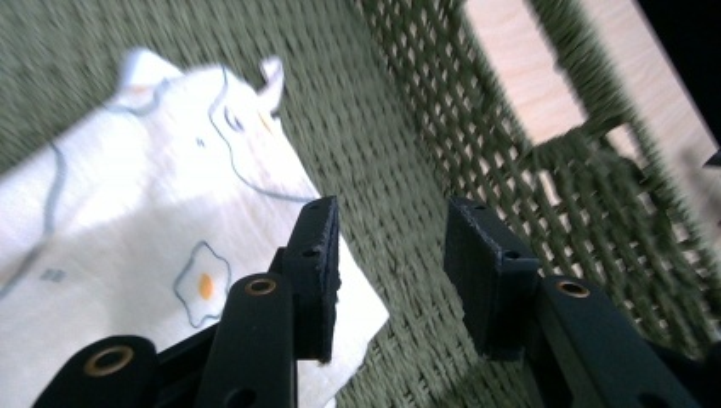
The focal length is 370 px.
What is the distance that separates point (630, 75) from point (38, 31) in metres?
0.55

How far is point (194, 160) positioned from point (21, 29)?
0.293 feet

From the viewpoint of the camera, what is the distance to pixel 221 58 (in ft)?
0.64

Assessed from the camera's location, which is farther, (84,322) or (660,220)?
(660,220)

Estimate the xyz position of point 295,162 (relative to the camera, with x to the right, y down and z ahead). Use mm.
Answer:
(-31, -20, 175)

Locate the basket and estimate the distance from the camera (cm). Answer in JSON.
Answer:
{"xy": [400, 153], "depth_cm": 23.2}

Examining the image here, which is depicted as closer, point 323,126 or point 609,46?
point 323,126

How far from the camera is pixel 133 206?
14.3 cm

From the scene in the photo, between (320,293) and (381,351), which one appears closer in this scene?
(320,293)

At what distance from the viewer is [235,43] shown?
20.0 cm

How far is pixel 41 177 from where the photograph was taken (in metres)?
0.13

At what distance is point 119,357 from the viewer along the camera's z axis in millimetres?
55

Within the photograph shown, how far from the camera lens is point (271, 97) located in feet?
0.65

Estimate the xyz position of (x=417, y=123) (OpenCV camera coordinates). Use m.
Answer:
(0.037, -0.053, 0.240)

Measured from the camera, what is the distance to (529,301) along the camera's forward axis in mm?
74

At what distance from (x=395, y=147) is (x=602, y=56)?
0.382 feet

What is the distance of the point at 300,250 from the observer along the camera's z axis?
7.7cm

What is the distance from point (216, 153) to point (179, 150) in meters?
0.01

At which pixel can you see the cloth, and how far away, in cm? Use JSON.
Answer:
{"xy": [155, 211], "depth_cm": 14.5}
